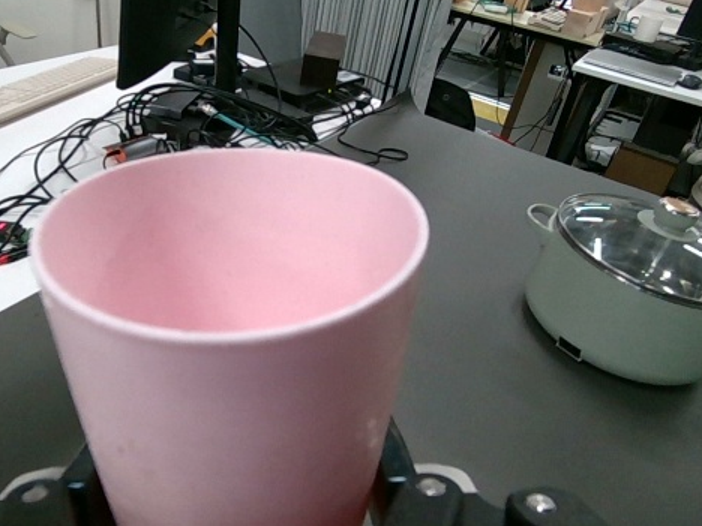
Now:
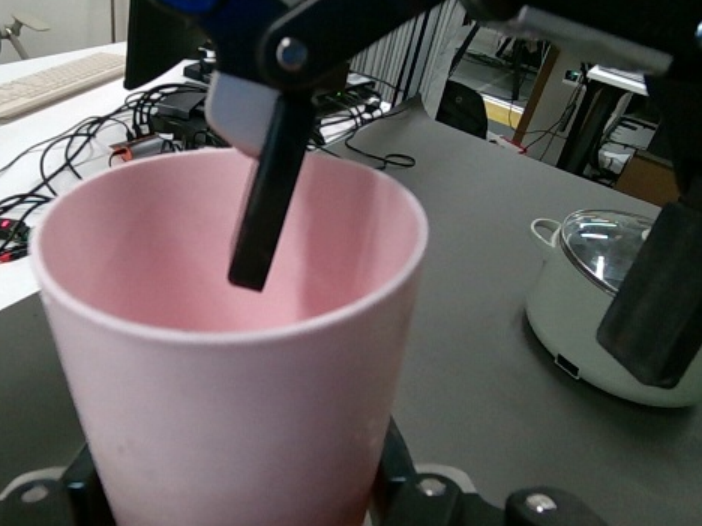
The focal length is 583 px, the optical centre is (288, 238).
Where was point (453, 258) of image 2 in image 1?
[451, 248]
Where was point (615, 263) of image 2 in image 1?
[613, 243]
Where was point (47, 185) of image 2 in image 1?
[42, 187]
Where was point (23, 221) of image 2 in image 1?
[19, 223]
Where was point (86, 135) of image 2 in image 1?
[79, 137]
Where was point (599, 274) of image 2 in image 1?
[597, 255]
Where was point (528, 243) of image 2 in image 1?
[525, 229]
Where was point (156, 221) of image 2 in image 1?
moved
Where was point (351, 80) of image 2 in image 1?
[341, 77]
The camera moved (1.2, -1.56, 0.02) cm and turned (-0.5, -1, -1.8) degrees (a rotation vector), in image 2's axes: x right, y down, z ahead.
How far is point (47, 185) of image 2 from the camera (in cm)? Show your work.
Match in image 1: (42, 187)
Lens distortion: small
With the camera's turn undone = (42, 187) rotated by (0.5, 1, 1.8) degrees = (55, 175)
Disparity in y = 175 - 185 = -10 px
Pixels from centre = 175 - 238 = -63 px
Depth = (focal length * move down - pixels from centre * move ahead) / disparity = (583 * (-1.56) - (-63) * 0.02) / (-10) = (-909.48 - (-1.26)) / (-10) = -908.22 / (-10) = 90.8 cm
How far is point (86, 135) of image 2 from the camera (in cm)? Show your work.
Match in image 1: (79, 137)
Lens distortion: small
With the camera's turn undone = (79, 137) rotated by (0.5, 1, 1.8) degrees = (93, 126)
Disparity in y = 126 - 135 = -9 px, too small to triangulate
Depth ≈ 104.5 cm
